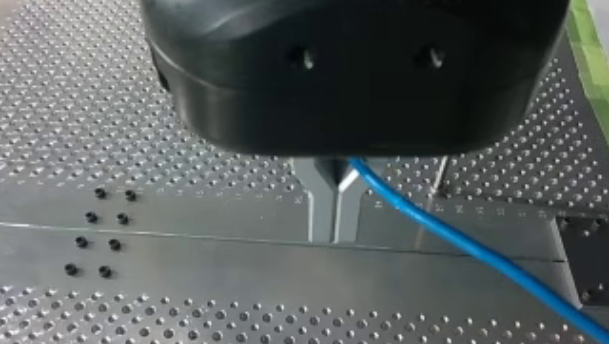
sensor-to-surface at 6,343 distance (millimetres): 460
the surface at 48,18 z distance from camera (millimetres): 779
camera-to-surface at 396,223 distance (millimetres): 561
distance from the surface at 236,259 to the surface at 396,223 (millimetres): 159
